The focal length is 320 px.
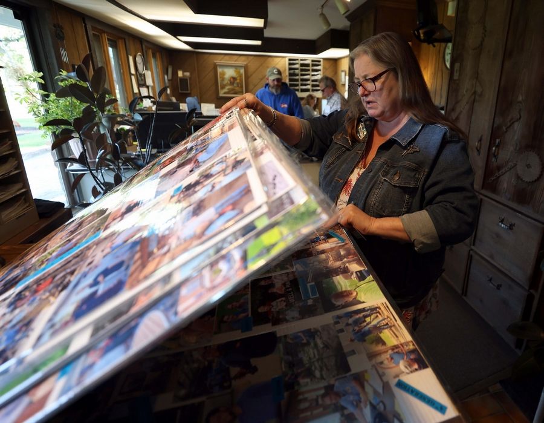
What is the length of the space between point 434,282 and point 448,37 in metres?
2.88

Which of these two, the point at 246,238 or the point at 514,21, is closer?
the point at 246,238

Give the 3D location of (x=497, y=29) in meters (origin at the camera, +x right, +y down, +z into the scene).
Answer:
(1.29, -1.04, 1.81)

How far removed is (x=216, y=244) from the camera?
0.95 feet

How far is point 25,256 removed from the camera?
69 centimetres

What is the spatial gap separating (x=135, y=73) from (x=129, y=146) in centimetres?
272

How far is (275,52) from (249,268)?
27.6 feet

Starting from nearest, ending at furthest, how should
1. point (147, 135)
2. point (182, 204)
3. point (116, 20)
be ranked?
point (182, 204) → point (147, 135) → point (116, 20)

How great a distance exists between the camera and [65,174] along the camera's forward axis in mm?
3334

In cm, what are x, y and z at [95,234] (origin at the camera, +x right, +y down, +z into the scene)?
(-28, 4, 51)

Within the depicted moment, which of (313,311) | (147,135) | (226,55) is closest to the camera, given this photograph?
(313,311)

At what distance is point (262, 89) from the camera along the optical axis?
13.6 feet

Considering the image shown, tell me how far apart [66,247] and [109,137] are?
1298 millimetres

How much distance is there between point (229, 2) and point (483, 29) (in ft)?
10.5

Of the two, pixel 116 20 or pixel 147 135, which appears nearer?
pixel 147 135

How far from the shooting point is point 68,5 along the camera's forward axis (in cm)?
324

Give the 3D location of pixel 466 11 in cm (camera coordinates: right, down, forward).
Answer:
(126, -130, 206)

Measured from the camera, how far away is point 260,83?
27.5ft

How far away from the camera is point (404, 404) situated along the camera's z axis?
1.37 ft

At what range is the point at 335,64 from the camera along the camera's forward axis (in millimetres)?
8539

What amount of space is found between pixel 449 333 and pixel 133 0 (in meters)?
4.14

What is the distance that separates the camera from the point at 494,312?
199 cm

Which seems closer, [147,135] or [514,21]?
[514,21]
